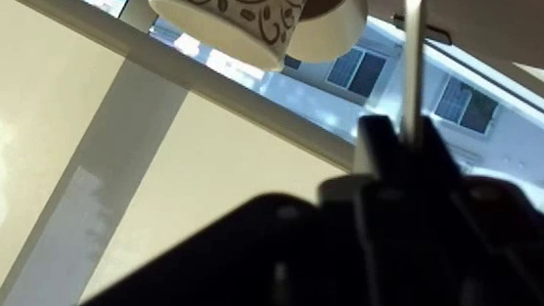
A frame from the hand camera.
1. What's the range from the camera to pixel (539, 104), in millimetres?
Maybe 1129 millimetres.
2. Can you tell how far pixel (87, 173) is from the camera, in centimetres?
Pixel (87, 173) sits about 89 centimetres away.
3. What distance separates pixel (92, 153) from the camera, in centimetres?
Somewhere near 89 centimetres.
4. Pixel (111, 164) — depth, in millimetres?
The camera is 899 millimetres from pixel (111, 164).
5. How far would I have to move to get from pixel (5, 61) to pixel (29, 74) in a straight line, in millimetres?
33 millimetres
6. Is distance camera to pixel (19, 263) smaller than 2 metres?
yes
